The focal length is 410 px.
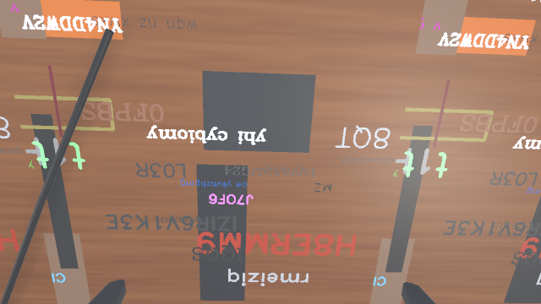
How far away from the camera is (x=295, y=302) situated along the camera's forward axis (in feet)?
0.703

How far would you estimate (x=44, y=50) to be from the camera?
0.159m

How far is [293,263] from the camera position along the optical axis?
0.669ft

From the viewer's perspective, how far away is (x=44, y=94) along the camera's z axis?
0.166 m

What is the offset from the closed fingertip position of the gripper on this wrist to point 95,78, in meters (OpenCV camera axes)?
(-0.067, -0.066, 0.049)

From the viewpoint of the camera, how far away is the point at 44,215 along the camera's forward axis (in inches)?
7.41

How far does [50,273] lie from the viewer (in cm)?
20.1

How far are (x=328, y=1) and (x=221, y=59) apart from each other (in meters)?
0.047

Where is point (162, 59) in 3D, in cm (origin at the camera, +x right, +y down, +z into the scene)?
(-4.2, -3.6, 16.2)

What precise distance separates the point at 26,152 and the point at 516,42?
20.7cm

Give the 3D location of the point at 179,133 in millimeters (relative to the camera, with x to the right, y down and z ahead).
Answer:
(-38, -8, 175)

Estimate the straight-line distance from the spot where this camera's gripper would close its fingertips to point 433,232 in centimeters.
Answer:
11.8

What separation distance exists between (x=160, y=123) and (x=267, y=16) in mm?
62

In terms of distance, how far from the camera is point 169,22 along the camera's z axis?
15.7 cm

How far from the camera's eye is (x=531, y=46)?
6.50 inches

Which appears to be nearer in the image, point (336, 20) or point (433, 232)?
point (336, 20)

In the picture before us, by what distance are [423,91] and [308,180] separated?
0.061 metres

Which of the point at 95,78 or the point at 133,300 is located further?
the point at 133,300

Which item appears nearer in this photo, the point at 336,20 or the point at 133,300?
the point at 336,20

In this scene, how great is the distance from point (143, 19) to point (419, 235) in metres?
0.157

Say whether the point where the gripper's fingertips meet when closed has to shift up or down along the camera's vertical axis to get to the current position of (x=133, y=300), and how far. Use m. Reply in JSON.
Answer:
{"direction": "down", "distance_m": 0.038}

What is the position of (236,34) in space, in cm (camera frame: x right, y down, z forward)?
(-1.3, -4.6, 15.9)

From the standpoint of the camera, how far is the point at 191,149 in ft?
0.583

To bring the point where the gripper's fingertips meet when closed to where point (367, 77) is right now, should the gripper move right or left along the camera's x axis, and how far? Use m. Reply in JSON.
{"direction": "right", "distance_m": 0.041}

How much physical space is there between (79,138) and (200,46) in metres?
0.065
